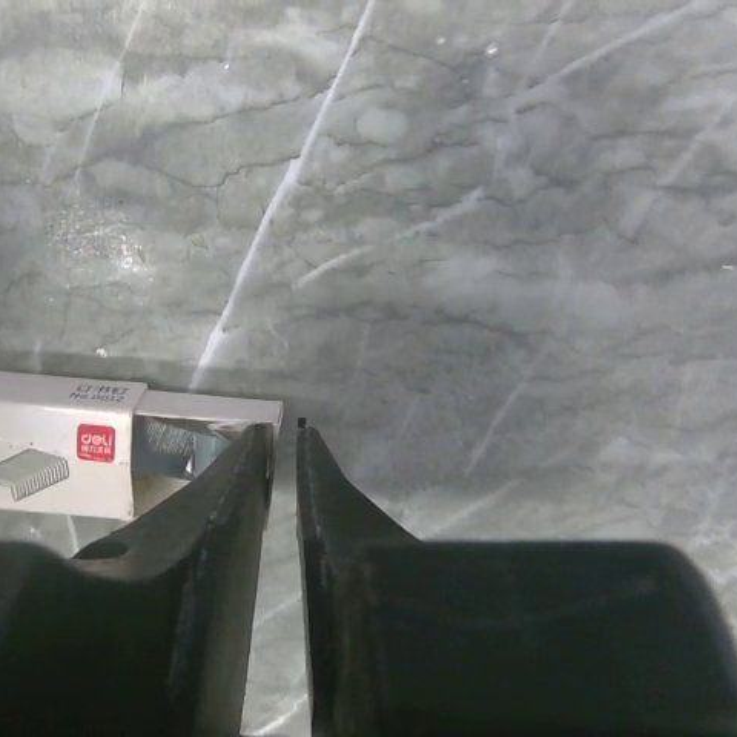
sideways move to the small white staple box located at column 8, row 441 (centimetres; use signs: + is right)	-6.1
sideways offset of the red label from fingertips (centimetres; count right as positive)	-4.1
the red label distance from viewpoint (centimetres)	13.6
